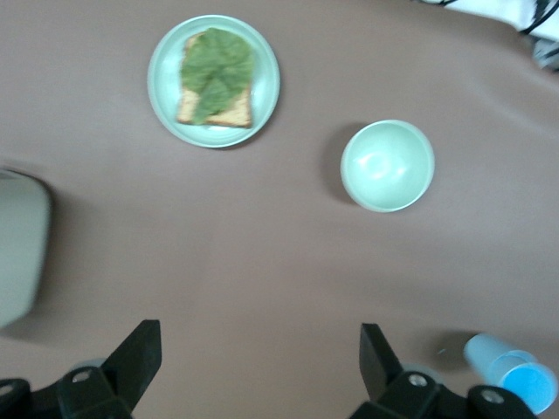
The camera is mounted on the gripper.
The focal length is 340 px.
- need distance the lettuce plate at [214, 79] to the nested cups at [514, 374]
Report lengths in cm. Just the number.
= 62.0
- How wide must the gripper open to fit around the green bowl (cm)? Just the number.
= 14.0
